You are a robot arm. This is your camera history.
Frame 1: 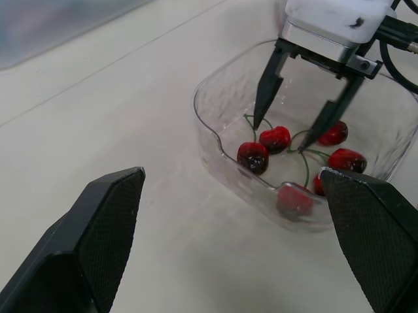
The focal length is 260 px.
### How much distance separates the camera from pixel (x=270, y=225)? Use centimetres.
21.1 cm

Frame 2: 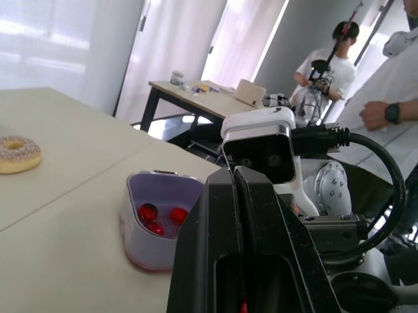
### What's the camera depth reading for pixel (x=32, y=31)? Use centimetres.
79.8 cm

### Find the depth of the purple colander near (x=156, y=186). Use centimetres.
43.6 cm

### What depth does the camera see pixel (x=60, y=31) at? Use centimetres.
88.4 cm

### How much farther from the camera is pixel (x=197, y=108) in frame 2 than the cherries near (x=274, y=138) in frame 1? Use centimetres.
111.8 cm

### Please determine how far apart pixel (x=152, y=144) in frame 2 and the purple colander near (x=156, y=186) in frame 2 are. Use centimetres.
29.1 cm

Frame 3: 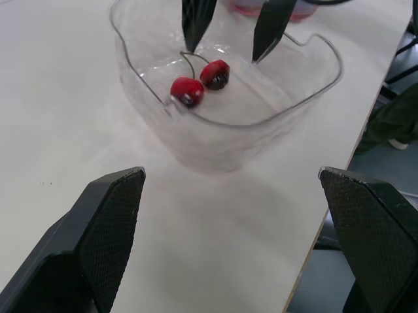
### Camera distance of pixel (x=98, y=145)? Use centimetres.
20.2 cm

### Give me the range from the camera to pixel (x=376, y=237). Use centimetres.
6.8 cm

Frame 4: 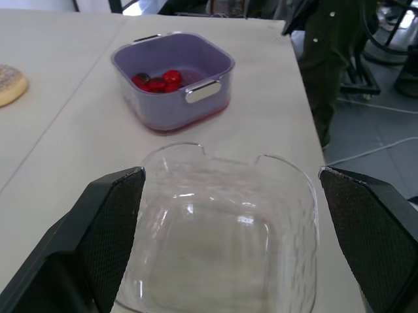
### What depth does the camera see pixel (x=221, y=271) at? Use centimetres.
23.6 cm

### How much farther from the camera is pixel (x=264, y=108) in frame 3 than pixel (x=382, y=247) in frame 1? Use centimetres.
19.3 cm

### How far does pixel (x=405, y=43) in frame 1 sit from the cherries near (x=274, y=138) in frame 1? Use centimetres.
12.9 cm

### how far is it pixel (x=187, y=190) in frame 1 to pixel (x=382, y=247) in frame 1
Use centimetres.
17.9 cm

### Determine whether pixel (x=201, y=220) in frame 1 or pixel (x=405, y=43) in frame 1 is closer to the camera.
Pixel (x=405, y=43) in frame 1

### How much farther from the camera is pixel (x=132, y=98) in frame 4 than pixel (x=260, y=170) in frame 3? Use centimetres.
11.2 cm

